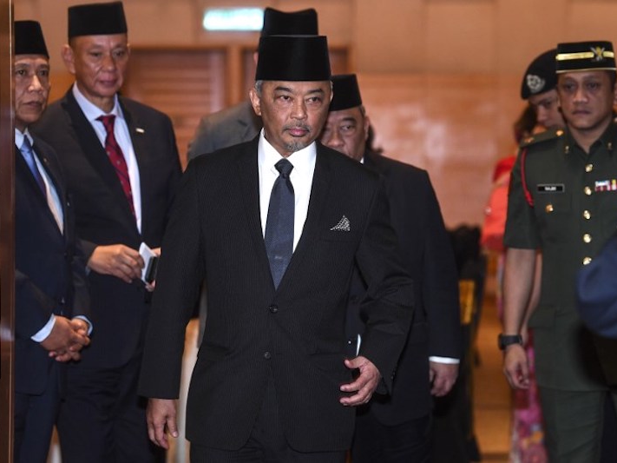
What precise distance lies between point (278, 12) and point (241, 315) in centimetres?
279

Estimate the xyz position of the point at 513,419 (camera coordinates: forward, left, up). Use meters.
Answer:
(8.85, -0.88, -0.80)

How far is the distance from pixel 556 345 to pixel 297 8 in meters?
10.1

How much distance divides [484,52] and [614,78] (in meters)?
10.3

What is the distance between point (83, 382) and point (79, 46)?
4.10 ft

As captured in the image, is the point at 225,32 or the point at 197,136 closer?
the point at 197,136

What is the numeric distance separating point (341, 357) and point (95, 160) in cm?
205

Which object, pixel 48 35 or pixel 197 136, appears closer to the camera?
pixel 197 136

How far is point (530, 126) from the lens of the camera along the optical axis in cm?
934

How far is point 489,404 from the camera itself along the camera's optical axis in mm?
12118

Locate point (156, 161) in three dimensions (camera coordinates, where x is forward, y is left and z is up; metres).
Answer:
(7.21, 0.53, 0.25)

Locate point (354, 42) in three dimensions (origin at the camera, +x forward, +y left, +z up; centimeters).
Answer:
(1673, -37, 153)

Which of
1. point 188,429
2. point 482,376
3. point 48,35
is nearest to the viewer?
point 188,429

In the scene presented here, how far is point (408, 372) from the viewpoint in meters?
6.78

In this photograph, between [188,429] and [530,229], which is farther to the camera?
[530,229]

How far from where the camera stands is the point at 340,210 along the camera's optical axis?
5227mm

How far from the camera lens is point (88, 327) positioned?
260 inches

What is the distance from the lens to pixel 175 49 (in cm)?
1664

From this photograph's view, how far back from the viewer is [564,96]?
6652 mm

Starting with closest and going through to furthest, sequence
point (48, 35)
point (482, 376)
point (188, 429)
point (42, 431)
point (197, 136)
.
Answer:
point (188, 429) → point (42, 431) → point (197, 136) → point (482, 376) → point (48, 35)

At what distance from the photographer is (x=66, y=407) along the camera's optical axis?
270 inches

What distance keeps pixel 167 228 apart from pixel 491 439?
17.9 ft

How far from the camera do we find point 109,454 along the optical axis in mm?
7002
